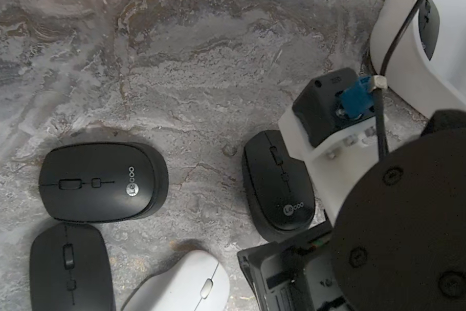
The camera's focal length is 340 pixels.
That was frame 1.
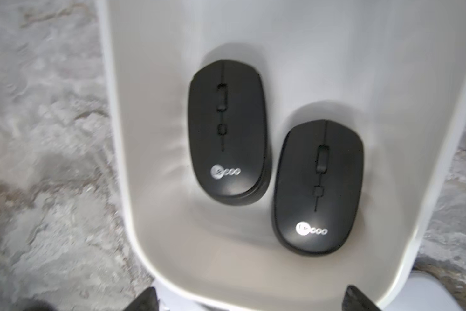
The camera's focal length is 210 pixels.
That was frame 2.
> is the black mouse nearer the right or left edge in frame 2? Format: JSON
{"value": "right"}
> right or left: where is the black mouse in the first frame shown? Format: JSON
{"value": "left"}
